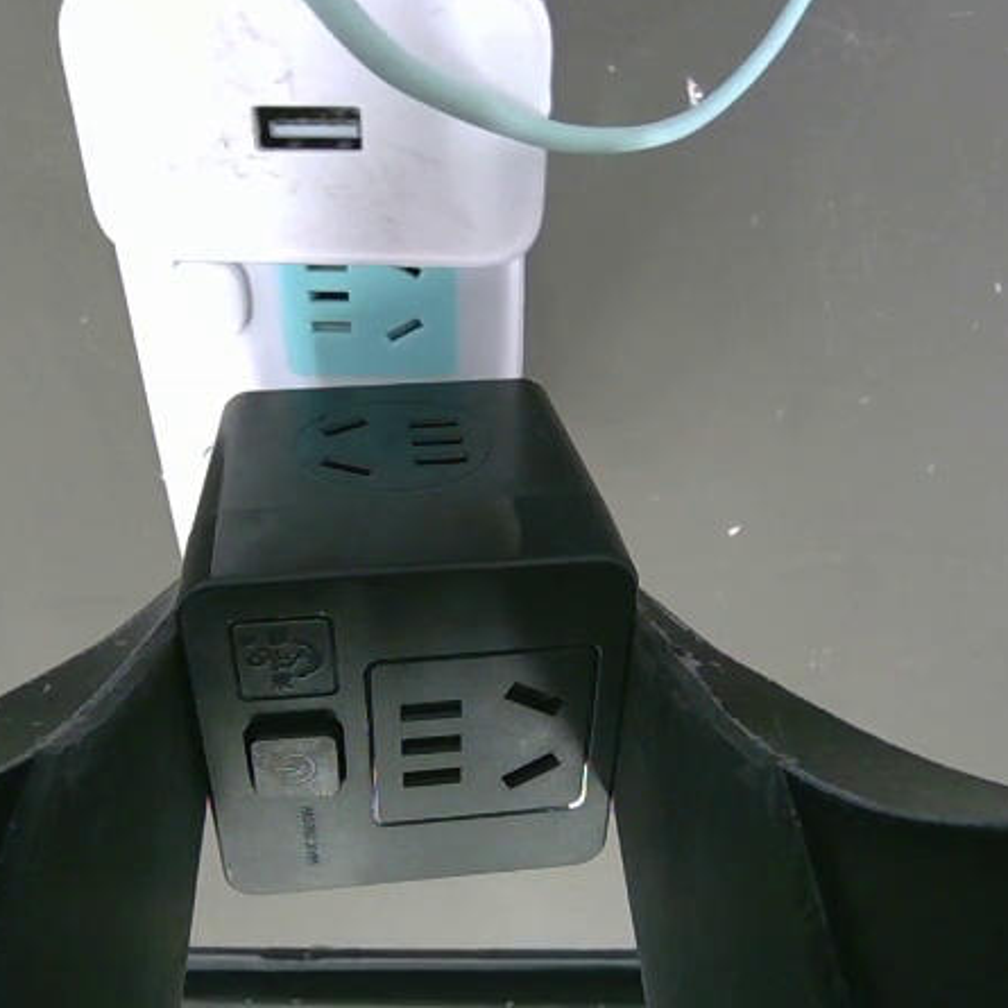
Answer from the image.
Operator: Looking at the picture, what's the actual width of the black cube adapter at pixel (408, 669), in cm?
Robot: Approximately 5.6 cm.
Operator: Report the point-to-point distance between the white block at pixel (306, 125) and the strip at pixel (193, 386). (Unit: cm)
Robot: Approximately 9.6 cm.
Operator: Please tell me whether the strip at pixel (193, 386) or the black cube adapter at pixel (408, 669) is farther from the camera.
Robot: The strip.
